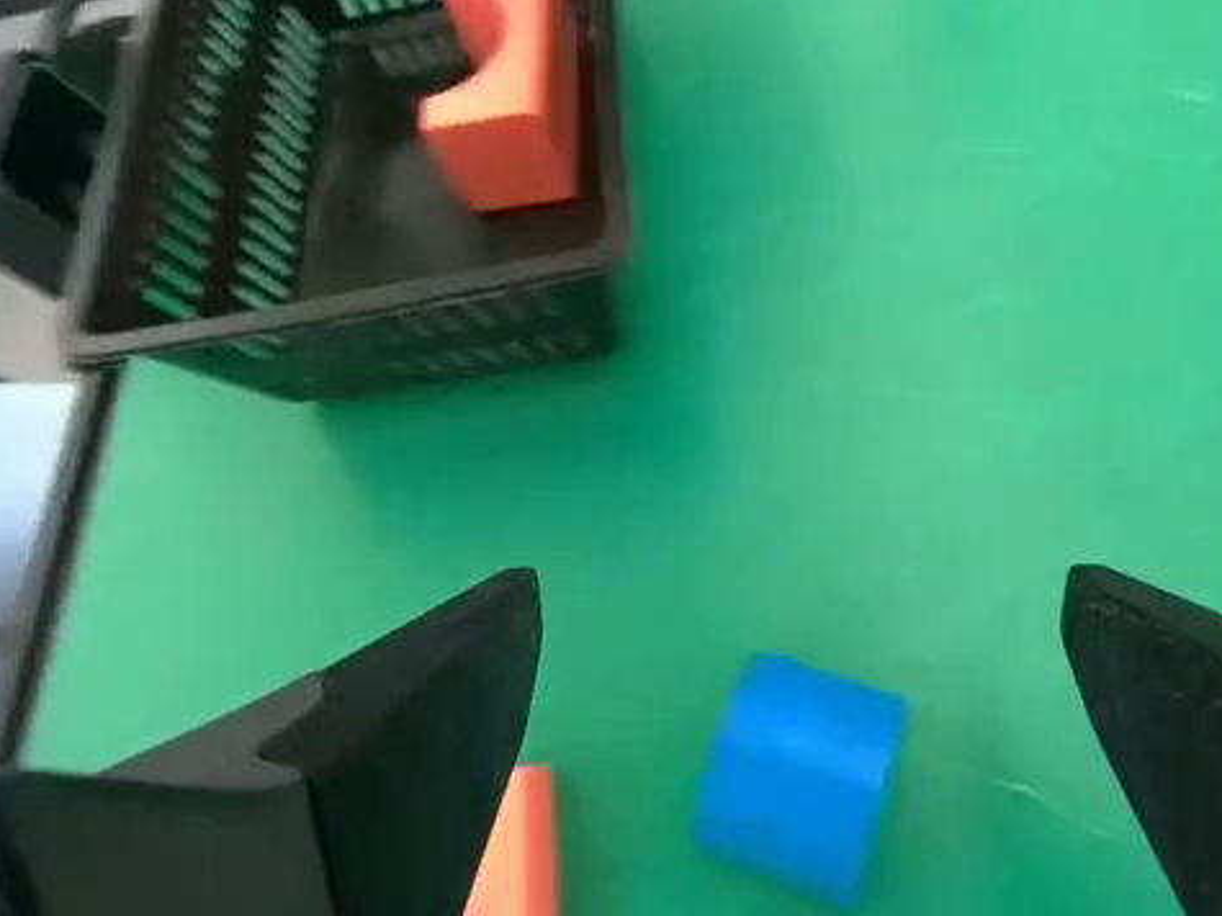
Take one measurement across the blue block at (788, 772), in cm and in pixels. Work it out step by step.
Real size ≈ 3.1 cm
Opposite edges: (710, 746), (885, 806)
Size in the image = sqrt((885 - 710)^2 + (806 - 746)^2) = 185 px
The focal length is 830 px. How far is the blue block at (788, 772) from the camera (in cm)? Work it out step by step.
Depth = focal length * real size / size in the image = 830 * 3.1 / 185 = 13.9 cm
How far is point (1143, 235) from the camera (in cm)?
18.9
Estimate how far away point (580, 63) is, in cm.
21.4
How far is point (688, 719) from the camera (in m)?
0.167
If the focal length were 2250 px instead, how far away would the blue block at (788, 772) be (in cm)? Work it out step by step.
Depth = focal length * real size / size in the image = 2250 * 3.1 / 185 = 37.7 cm
